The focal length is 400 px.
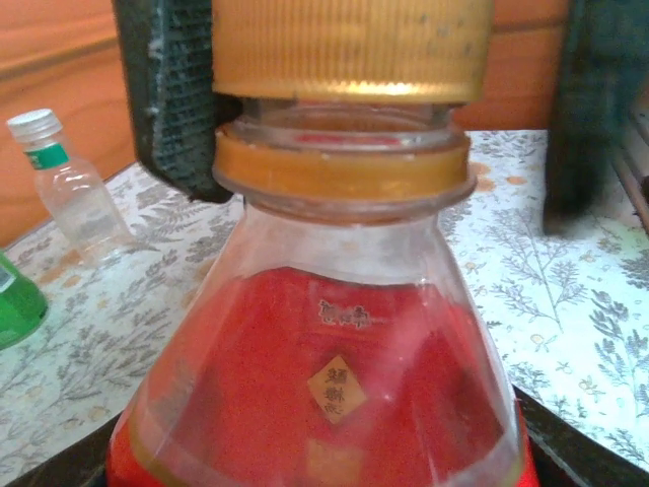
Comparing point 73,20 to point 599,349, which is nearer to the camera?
point 599,349

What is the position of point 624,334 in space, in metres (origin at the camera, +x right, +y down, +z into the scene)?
(0.204, 0.063, 0.267)

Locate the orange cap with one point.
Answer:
(350, 46)

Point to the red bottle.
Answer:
[325, 386]

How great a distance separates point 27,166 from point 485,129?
0.691 m

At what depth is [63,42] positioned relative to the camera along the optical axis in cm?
60.5

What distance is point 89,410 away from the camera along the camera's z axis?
28.5cm

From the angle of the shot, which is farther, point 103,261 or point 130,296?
point 103,261

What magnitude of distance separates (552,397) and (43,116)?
471 millimetres

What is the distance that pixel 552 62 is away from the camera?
0.541 m

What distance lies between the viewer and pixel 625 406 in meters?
0.228

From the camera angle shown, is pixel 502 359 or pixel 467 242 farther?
pixel 467 242

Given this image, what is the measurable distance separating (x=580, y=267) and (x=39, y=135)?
494 millimetres

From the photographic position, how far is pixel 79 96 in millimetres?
636

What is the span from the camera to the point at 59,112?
23.92 inches

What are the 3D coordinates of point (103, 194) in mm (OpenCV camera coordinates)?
(-236, -52, 420)

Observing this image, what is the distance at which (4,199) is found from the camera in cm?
54.8

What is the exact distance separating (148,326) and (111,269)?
123 millimetres

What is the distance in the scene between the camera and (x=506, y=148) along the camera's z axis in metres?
0.516
